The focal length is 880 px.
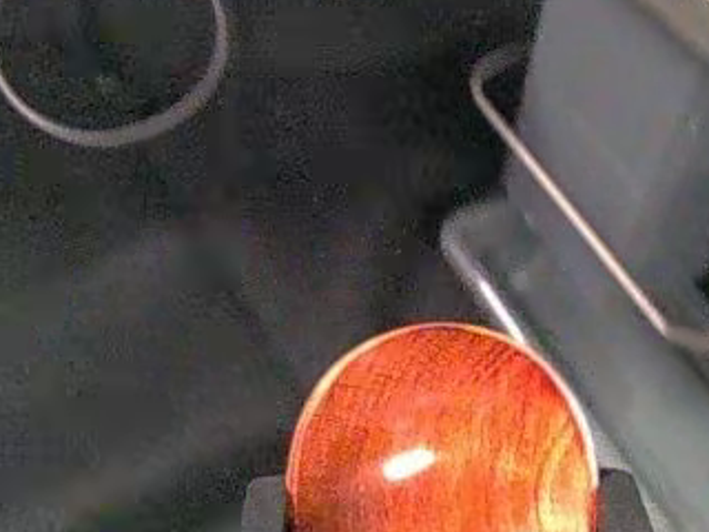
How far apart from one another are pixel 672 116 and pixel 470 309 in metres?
0.127

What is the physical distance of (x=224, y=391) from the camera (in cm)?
28.7

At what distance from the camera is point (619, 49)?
0.661 feet

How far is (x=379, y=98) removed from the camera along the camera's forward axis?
365 mm

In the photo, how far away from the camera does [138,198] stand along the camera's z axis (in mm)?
329

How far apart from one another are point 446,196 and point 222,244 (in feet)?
0.286

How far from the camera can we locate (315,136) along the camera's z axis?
13.85 inches

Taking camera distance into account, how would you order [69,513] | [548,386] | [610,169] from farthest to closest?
[69,513] > [610,169] > [548,386]

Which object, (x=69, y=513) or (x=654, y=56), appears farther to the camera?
(x=69, y=513)

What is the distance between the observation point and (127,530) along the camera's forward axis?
26.3 cm

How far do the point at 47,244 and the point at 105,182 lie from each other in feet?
0.108

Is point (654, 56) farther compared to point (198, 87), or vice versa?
point (198, 87)

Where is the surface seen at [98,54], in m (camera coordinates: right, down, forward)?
(-0.111, -0.092, 0.375)

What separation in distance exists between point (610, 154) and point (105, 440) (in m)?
0.174

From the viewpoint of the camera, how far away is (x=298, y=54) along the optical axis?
0.379 meters

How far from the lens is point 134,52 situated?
1.237 feet

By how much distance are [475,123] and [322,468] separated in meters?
0.223

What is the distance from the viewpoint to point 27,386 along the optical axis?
28.6 centimetres

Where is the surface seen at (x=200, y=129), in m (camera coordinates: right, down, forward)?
(-0.062, -0.055, 0.350)

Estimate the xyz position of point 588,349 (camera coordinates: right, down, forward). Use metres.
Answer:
(0.077, 0.027, 0.289)

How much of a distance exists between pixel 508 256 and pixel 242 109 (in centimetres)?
12.7

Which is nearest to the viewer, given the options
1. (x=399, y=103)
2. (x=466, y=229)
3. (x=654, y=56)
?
(x=654, y=56)
